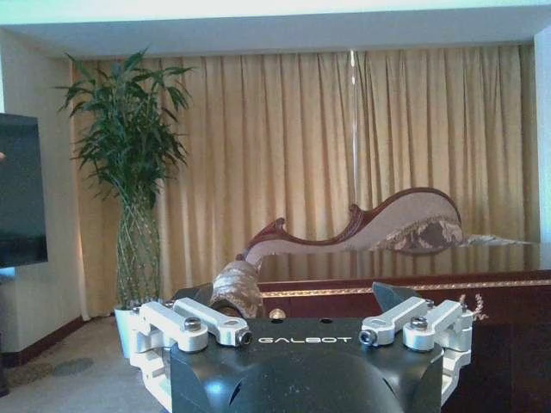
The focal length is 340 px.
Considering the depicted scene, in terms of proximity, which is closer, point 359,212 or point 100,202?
point 359,212

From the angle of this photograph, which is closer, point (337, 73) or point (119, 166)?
point (119, 166)

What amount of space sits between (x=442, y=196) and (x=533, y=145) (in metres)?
1.28

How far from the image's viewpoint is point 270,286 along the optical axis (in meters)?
0.94

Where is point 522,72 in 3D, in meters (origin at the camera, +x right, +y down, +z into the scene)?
(2.251, -1.276, 3.088)

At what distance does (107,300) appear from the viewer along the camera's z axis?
3.10 m

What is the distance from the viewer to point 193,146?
3.04 meters

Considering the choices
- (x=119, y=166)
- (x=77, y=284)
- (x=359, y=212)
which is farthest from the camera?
(x=77, y=284)

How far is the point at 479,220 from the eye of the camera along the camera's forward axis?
3.12 m

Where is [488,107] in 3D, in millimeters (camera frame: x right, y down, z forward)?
(1956, -965, 3110)

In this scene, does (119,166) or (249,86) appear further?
(249,86)

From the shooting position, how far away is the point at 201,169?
3.04 meters

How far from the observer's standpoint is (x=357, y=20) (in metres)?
2.38

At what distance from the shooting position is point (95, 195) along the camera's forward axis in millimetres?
3000

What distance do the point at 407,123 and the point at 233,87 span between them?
162.0 centimetres

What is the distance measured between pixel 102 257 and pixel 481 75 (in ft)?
12.70

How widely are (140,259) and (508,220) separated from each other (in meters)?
3.24

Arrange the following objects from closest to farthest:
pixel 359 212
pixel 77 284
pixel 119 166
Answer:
pixel 119 166
pixel 359 212
pixel 77 284

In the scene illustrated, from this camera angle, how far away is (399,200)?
2547 millimetres

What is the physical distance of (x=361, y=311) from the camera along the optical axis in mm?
944

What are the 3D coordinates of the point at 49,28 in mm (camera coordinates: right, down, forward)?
(-1548, -1244, 2286)

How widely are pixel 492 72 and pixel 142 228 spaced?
3.33 metres

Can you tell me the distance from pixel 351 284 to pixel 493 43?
3.22 m
